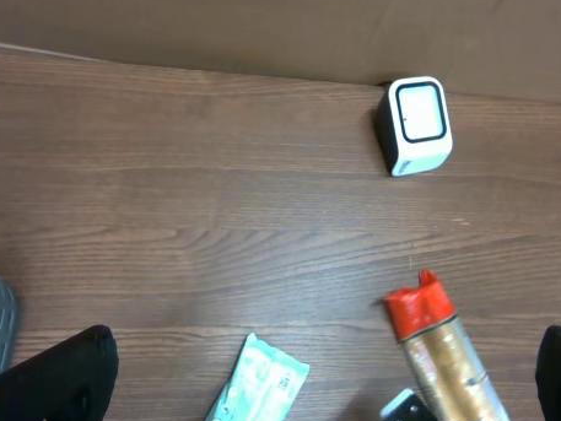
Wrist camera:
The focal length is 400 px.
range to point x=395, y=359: 50.7 cm.
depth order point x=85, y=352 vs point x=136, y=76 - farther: Point x=136, y=76.
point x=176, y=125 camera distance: 58.8 cm.
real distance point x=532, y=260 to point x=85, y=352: 65.3 cm.
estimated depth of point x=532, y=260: 57.6 cm.
